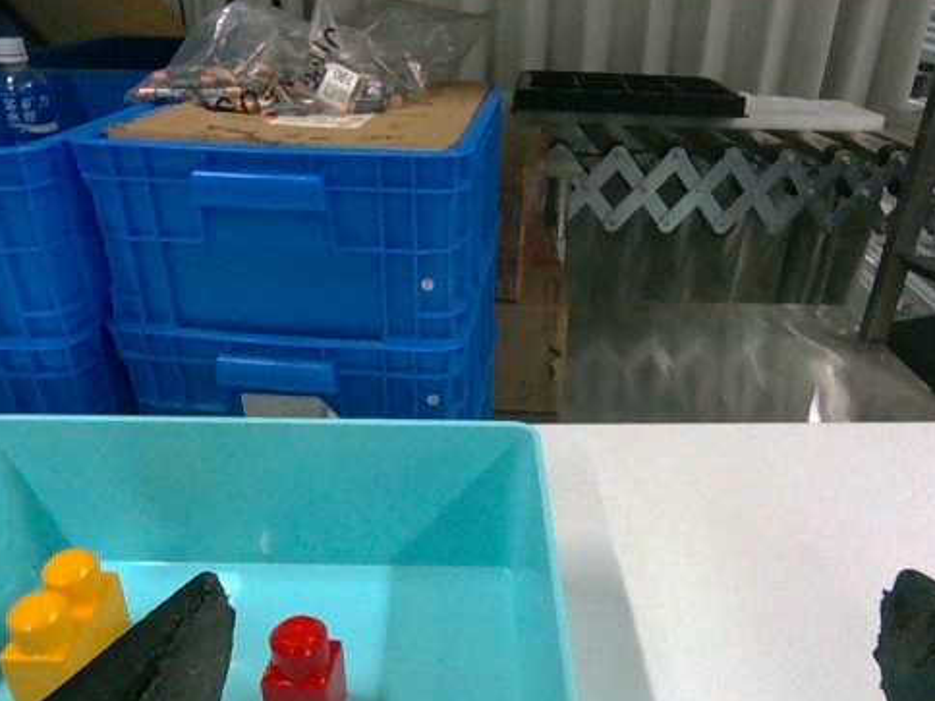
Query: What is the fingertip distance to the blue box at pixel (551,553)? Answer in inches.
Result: The gap is 9 inches.
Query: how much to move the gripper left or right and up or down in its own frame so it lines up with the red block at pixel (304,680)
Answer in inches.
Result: Move the gripper 4 inches to the left and 9 inches down.
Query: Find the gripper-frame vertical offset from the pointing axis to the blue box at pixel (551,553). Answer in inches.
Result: The TCP, moving up or down in the gripper's frame to center on the blue box at pixel (551,553), needs to go 6 inches down.
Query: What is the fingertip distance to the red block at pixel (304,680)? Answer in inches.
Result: The gap is 11 inches.
